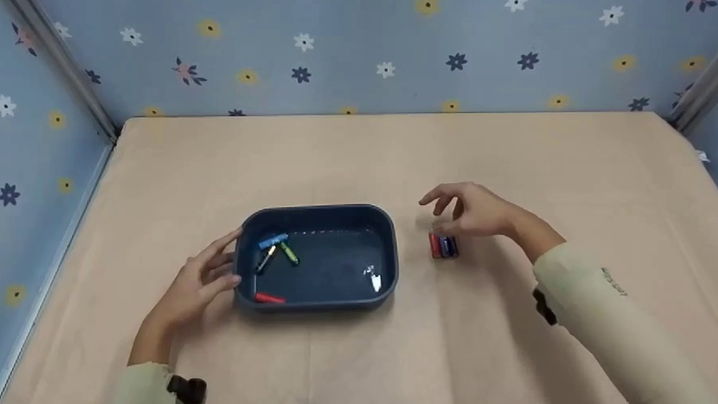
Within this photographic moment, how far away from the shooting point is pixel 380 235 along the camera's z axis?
2.285 feet

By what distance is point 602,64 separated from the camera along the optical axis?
79.4cm

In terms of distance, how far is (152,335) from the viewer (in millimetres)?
545

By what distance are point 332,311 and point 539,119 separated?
0.580 meters

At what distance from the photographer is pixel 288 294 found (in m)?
0.658

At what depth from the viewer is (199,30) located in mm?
728

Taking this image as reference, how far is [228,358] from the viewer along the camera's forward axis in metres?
0.616

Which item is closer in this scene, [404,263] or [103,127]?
[404,263]

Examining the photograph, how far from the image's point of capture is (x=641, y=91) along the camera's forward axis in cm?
84.5

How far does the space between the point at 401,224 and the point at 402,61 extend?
1.012 feet

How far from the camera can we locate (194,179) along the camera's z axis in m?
0.787

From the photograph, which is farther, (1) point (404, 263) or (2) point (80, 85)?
(2) point (80, 85)

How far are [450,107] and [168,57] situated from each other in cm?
56.3

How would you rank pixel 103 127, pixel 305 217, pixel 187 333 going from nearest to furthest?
pixel 187 333
pixel 305 217
pixel 103 127

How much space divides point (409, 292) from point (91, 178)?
68.6 cm

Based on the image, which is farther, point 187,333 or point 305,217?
point 305,217

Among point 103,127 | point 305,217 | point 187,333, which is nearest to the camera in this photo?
point 187,333

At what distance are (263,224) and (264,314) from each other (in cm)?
15.1

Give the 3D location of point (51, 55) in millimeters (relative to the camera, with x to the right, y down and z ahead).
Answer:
(-550, -261, 721)

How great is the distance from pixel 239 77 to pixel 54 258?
47.4cm

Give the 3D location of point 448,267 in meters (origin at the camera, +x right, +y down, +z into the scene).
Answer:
(0.144, 0.105, 0.692)

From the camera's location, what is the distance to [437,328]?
0.637 m

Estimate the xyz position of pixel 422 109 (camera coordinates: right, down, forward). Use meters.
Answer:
(0.132, -0.190, 0.864)
